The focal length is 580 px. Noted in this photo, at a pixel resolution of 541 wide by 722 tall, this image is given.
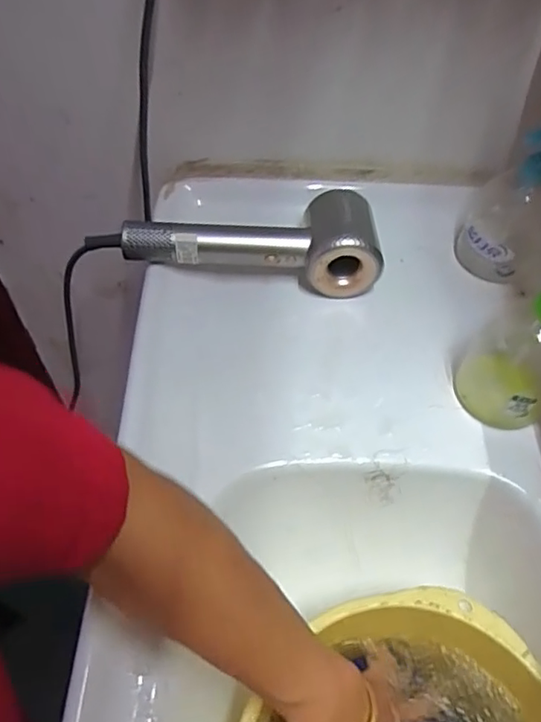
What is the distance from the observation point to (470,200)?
655mm

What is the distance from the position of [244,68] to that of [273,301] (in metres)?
0.252

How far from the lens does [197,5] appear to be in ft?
1.824

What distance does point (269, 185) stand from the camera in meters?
0.671

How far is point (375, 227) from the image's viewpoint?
2.065 feet

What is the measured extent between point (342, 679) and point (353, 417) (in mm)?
224

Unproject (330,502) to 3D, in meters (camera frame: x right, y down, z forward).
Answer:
(0.055, 0.129, 0.521)

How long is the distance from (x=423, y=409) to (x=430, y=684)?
22.4 cm

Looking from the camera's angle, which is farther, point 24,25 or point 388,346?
point 24,25

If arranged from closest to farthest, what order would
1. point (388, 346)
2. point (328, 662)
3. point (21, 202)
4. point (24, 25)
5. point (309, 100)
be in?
point (328, 662) < point (388, 346) < point (309, 100) < point (21, 202) < point (24, 25)

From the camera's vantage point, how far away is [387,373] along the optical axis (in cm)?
54.5

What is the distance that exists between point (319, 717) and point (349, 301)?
1.263 ft

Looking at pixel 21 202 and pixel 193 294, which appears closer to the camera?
pixel 193 294

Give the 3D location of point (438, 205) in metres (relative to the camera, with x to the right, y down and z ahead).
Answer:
(0.191, -0.176, 0.660)

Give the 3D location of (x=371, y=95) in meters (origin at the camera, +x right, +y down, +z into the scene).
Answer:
(0.111, -0.289, 0.643)

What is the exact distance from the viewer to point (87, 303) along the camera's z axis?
87.6cm

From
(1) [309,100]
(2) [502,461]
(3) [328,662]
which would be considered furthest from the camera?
(1) [309,100]

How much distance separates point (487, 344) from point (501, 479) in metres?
0.117

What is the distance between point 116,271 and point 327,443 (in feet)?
1.459

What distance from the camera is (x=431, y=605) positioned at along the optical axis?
42.5 cm

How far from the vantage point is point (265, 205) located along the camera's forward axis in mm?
659

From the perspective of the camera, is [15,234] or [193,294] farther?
[15,234]

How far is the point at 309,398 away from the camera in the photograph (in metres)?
0.526
